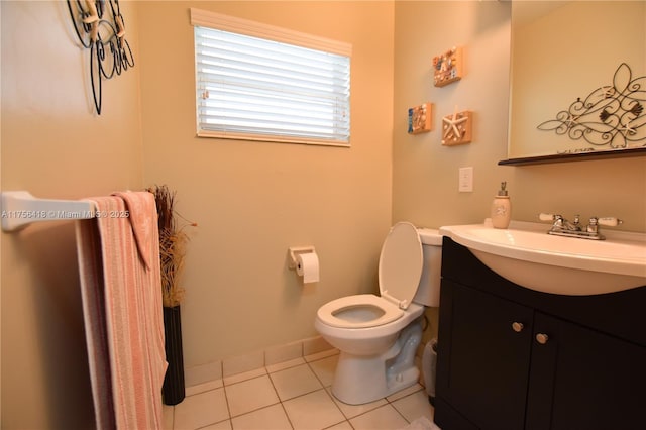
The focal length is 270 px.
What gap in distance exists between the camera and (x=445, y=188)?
5.23 feet

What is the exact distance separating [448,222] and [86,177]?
160 cm

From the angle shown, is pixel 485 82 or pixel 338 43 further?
pixel 338 43

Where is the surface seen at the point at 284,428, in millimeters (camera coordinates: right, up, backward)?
(-182, -1002, -1285)

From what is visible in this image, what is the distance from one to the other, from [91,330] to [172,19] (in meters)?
1.57

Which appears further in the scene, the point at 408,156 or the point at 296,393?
the point at 408,156

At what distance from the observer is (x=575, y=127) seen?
106cm

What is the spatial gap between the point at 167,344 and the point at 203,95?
1331 millimetres

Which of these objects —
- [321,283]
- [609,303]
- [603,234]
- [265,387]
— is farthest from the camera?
[321,283]

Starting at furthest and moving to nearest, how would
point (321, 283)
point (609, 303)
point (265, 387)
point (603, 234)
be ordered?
point (321, 283)
point (265, 387)
point (603, 234)
point (609, 303)

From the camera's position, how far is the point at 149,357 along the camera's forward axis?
725 mm

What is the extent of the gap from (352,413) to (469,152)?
1.47 m

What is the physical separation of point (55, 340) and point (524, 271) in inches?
46.1

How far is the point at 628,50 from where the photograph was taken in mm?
933

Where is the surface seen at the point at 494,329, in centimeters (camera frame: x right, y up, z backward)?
(62, -41, -99)

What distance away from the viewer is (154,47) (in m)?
1.40

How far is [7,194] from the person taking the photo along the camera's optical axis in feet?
1.36

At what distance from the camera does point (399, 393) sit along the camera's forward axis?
1.52m

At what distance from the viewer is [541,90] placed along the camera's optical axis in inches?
45.6

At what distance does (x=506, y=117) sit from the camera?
1282 millimetres

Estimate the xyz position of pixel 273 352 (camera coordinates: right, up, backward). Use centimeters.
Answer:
(-32, -88, -176)

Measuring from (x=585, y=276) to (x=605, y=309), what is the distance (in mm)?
116

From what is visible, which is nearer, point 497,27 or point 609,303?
point 609,303
